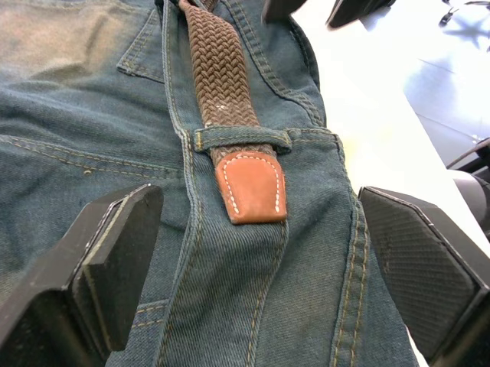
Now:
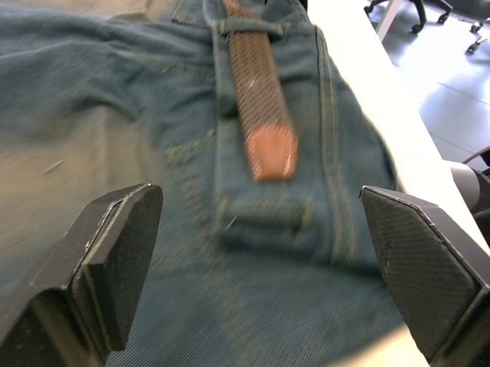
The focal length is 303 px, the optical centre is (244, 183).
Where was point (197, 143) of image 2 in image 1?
hidden
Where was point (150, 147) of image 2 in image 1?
hidden
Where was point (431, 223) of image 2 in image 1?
on the gripper
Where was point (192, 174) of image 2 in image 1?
hidden
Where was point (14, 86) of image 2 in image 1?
out of view
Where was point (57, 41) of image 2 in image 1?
out of view
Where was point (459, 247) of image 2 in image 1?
on the gripper
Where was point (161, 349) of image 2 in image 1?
out of view
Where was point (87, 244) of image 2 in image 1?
on the gripper
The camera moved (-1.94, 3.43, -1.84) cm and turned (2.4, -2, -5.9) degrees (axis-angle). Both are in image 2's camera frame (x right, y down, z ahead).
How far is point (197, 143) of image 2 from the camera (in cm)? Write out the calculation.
Same point in image 1: hidden, so can't triangulate
Depth by eye ≈ 20.6 cm
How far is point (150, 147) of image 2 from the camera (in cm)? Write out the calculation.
Same point in image 1: hidden, so can't triangulate
Depth by eye ≈ 19.8 cm
